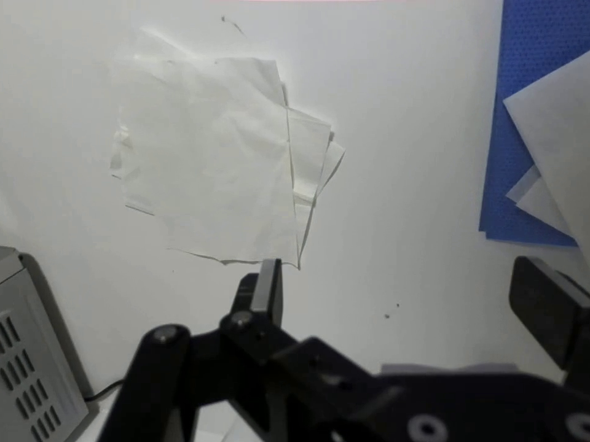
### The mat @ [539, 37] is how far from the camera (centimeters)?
26.6 centimeters

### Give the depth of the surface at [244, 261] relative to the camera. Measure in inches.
17.3 inches

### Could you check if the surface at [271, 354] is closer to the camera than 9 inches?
yes

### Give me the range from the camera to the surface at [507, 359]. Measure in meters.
0.394 meters

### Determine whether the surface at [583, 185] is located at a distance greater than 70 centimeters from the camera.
no

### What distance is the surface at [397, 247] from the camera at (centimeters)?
37.7 centimeters

